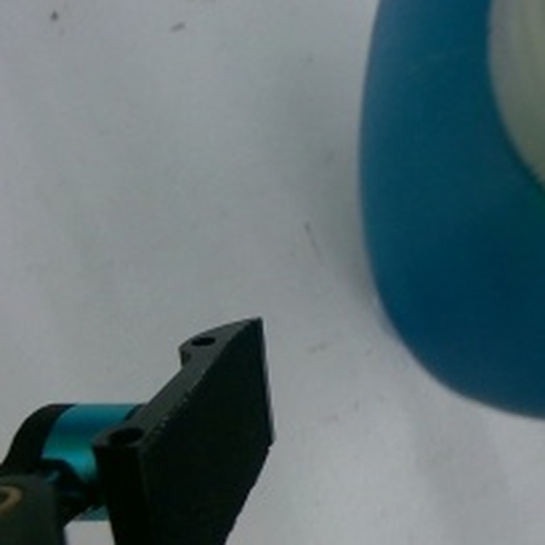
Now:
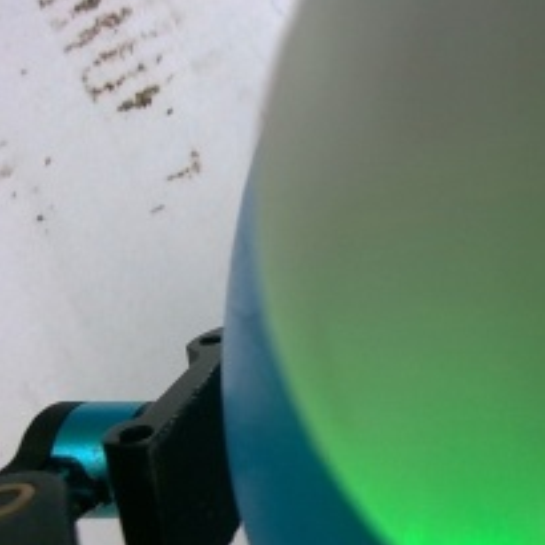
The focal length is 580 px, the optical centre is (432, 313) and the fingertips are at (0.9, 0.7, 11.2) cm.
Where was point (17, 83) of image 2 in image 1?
out of view
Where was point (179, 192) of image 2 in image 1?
[201, 12]
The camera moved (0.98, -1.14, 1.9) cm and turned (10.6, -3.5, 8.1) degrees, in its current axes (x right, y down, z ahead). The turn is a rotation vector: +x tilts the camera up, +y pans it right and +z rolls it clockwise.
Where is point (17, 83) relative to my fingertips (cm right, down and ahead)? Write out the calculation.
Match in image 1: out of view, so can't triangulate
Depth ≈ 21.4 cm
Right of the camera ≈ -15.5 cm
Down from the camera ≈ -8.6 cm
Offset = (right, down, depth) - fingertips = (-15.5, -8.6, 21.4) - (0.9, 0.7, 11.2) = (-16.4, -9.3, 10.2) cm
Between the fingers? no
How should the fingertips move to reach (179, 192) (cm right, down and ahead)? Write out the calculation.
Match in image 1: (201, 12)
Lens distortion: small
Without the rotation = (201, 12) rotated by (-10.6, 3.5, -8.1) degrees = (226, 171)
Parallax in x = 226 - 179 = 47 px
Pixels from centre = 226 - 432 = -206 px
Depth = (focal length × move right - pixels from centre × move ahead) / parallax = (580 × 0.98 - (-206) × 1.9) / 47 = (568.4 - (-391.4)) / 47 = 959.8 / 47 = 20.4 cm
Right of the camera = (x - centre x) × depth / focal length = (179 - 432) × 20.4 / 580 = -8.9 cm
Down from the camera = (y - centre y) × depth / focal length = (192 - 313) × 20.4 / 580 = -4.3 cm
Offset = (right, down, depth) - fingertips = (-8.9, -4.3, 20.4) - (0.9, 0.7, 11.2) = (-9.8, -5.0, 9.2) cm
Between the fingers? no
